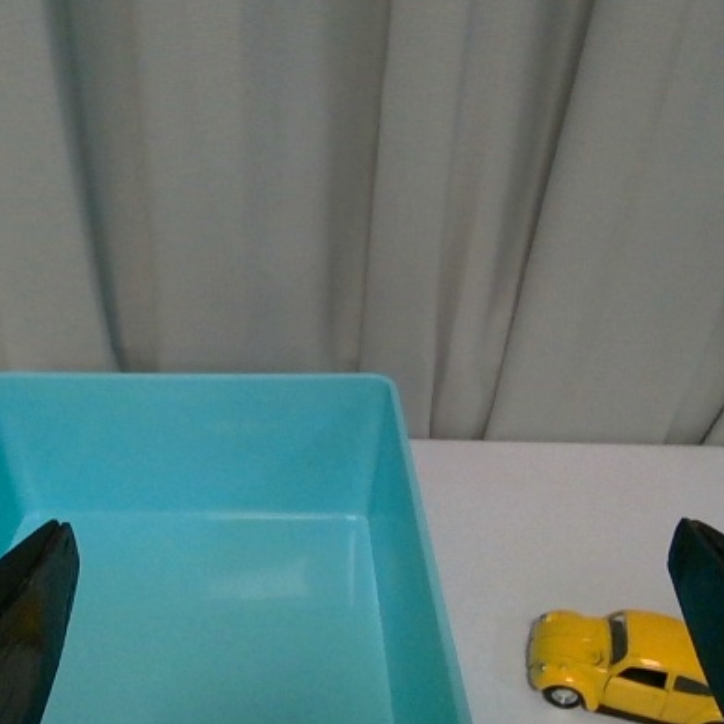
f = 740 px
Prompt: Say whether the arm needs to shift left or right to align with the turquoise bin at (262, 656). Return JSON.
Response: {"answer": "left"}

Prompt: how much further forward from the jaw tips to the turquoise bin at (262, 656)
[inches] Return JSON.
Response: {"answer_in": 7.0}

